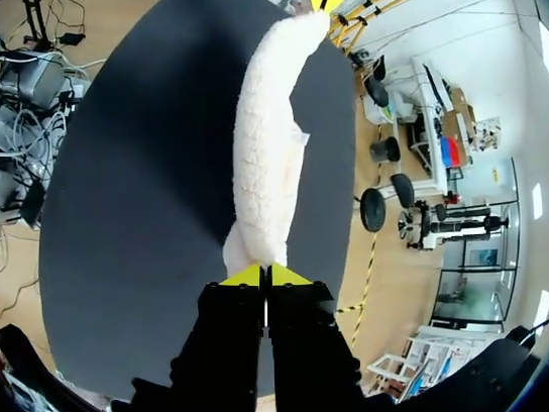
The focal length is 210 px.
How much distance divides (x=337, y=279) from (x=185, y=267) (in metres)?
0.385

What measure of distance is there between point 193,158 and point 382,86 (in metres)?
1.683

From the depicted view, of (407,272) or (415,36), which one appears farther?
(407,272)

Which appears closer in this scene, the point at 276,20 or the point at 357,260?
the point at 276,20

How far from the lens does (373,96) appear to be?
131.8 centimetres

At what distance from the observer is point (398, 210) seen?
7.402 ft

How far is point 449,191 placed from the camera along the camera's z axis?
11.143 ft

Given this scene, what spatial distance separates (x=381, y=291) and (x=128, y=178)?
2437mm

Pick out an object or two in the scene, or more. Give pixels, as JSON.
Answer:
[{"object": "towel", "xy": [268, 143]}]

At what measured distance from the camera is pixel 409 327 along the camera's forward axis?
2.549 meters

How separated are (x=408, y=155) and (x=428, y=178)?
0.949m

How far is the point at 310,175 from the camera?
1.606 feet

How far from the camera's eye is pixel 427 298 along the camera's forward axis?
2.986 metres

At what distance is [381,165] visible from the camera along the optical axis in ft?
6.727

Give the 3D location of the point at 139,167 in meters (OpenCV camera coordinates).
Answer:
(-0.224, -0.061, 0.298)

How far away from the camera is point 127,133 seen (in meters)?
0.284

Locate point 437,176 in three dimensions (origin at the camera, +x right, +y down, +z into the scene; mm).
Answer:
(1335, -214, 1349)

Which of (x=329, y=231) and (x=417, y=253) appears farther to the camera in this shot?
(x=417, y=253)
